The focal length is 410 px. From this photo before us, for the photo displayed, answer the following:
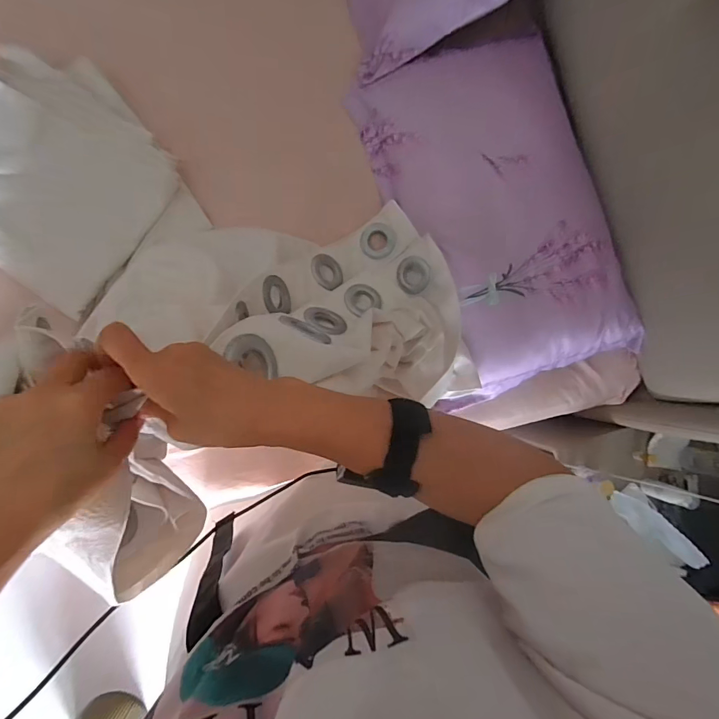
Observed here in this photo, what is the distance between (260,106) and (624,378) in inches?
45.99

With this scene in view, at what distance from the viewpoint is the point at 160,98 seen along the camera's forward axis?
1.06 metres

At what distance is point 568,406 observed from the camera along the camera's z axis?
87.7 centimetres

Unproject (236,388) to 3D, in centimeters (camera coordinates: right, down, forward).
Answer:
(-8.4, 2.0, 27.7)

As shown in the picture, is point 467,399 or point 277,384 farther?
point 467,399

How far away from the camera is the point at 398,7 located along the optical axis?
75.8 centimetres

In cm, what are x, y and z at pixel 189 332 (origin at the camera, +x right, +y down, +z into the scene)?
(-22.2, -3.6, 53.5)

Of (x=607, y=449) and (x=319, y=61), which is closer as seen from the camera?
(x=607, y=449)

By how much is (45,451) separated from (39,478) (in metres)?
0.01

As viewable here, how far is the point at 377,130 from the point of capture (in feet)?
2.71

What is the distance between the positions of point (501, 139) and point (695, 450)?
77.4 cm

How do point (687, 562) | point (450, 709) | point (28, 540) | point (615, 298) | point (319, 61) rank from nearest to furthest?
point (450, 709), point (28, 540), point (615, 298), point (687, 562), point (319, 61)

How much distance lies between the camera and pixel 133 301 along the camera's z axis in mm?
669

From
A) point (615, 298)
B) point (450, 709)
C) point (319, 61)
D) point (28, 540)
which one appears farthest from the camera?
point (319, 61)

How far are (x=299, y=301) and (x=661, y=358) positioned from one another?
0.75 m

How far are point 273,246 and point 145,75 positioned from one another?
700 mm

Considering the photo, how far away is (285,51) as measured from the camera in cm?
109.7

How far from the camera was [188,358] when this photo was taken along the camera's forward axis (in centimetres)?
27.6

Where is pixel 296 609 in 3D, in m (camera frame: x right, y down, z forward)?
(-0.045, 0.178, 0.291)

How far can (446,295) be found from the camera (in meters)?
0.76

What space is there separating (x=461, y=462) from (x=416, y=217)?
0.67 metres

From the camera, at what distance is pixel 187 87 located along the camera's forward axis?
3.520ft
